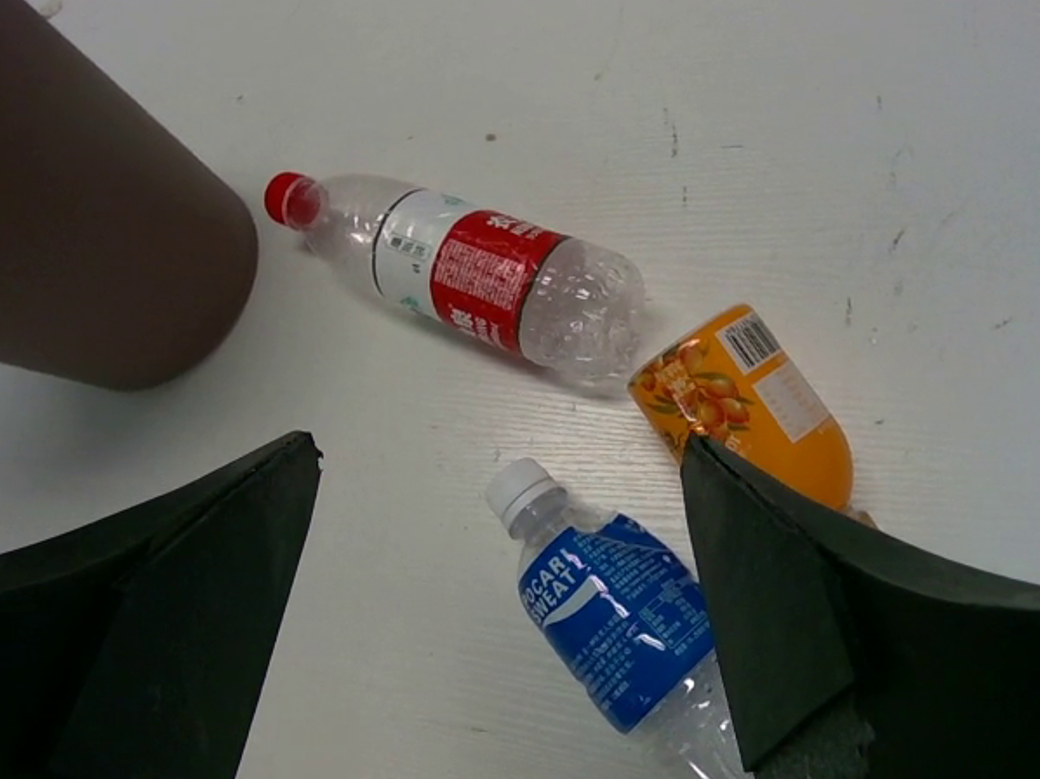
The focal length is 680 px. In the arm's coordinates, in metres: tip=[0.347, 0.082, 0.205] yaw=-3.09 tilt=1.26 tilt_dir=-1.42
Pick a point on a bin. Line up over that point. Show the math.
Bin: at (75, 225)
Where the gripper would land: (611, 532)
Offset right in the picture ≈ -0.233 m
Offset up in the picture ≈ 0.138 m
Picture right, in the arm's axes = (cos(yaw), sin(yaw)) = (cos(-3.09), sin(-3.09)) = (-0.999, -0.052)
Picture up, in the arm's axes = (-sin(yaw), cos(yaw)) = (0.052, -0.999)
Move = offset right × picture right + offset up × picture up = -0.233 × (-0.999, -0.052) + 0.138 × (0.052, -0.999) = (0.240, -0.126) m
Goal = tip + move = (0.347, 0.082) + (0.240, -0.126) = (0.587, -0.044) m
Distance to move = √(0.240² + (-0.126)²) = 0.271 m
Lined up before the move (within 0.02 m)? 0.271 ≥ 0.02, so no
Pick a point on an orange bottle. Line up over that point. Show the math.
Orange bottle: at (745, 390)
Where the gripper would land: (611, 532)
Offset right in the picture ≈ 0.057 m
Offset up in the picture ≈ 0.047 m
Picture right, in the arm's axes = (cos(yaw), sin(yaw)) = (cos(-3.09), sin(-3.09)) = (-0.999, -0.052)
Picture up, in the arm's axes = (-sin(yaw), cos(yaw)) = (0.052, -0.999)
Move = offset right × picture right + offset up × picture up = 0.057 × (-0.999, -0.052) + 0.047 × (0.052, -0.999) = (-0.054, -0.050) m
Goal = tip + move = (0.347, 0.082) + (-0.054, -0.050) = (0.293, 0.032) m
Distance to move = √((-0.054)² + (-0.050)²) = 0.074 m
Lined up before the move (within 0.02 m)? 0.074 ≥ 0.02, so no
